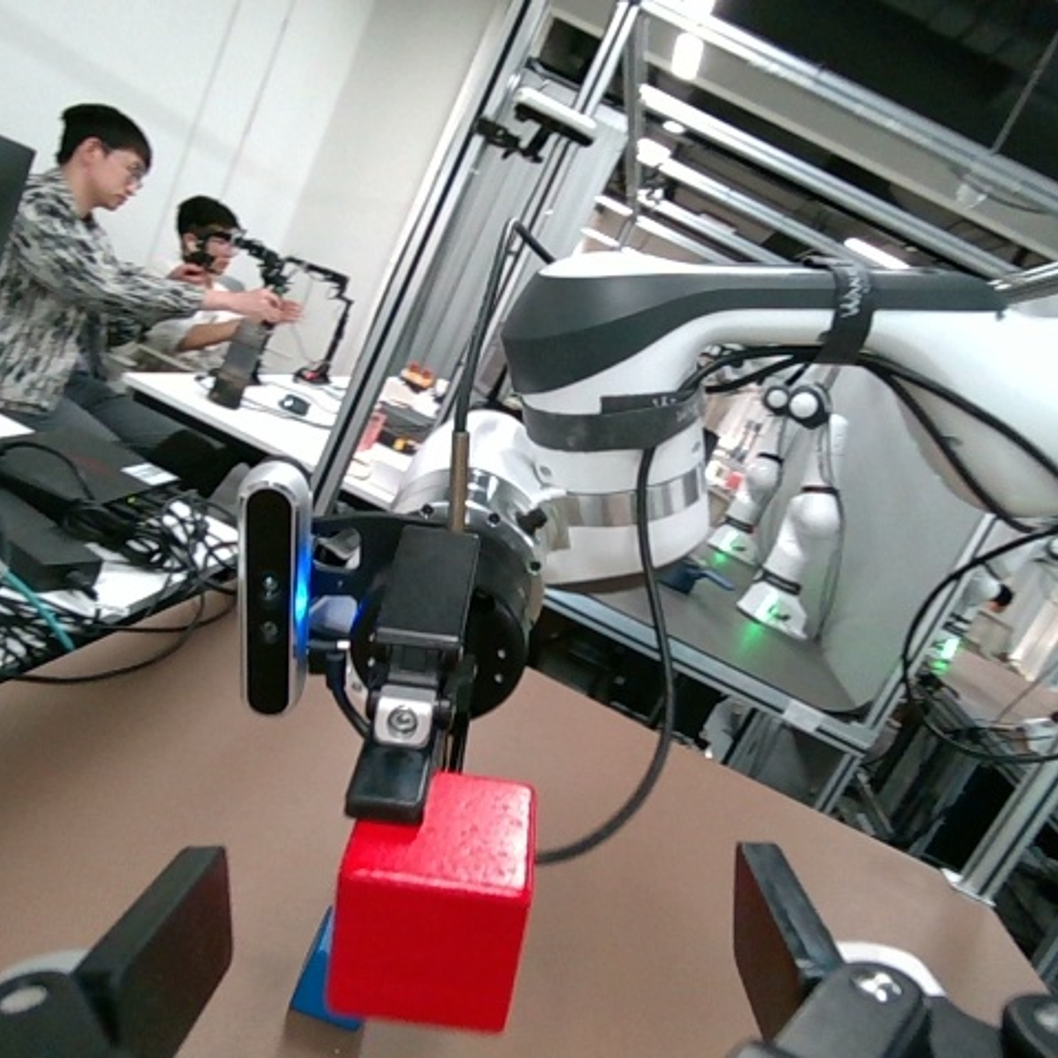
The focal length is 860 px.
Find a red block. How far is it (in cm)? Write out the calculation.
Location: (430, 893)
Endpoints: (337, 886), (527, 908)
Span in pixels = √((527 - 337)² + (908 - 886)²) = 191 px
Real span ≈ 6.2 cm
Depth = focal length × real span / span in pixels = 860 × 6.2 / 191 = 27.9 cm
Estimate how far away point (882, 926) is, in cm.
108.8
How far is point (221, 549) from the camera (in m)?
1.25
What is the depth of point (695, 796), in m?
1.21
